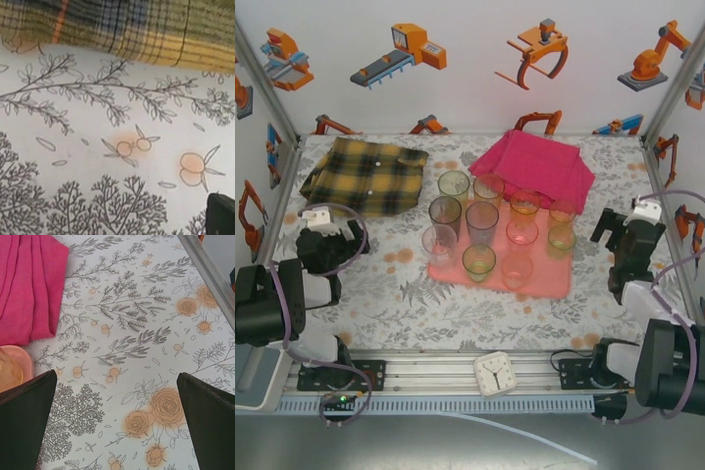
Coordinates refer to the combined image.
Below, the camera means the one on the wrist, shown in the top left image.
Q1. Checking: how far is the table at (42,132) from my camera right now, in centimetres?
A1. About 18.5 cm

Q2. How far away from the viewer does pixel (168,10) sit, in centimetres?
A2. About 19.1 cm

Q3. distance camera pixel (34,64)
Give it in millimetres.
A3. About 197 mm

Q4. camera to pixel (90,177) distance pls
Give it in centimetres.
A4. About 18.4 cm

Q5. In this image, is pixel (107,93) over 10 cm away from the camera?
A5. Yes

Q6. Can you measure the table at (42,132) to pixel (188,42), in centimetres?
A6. About 7.0 cm

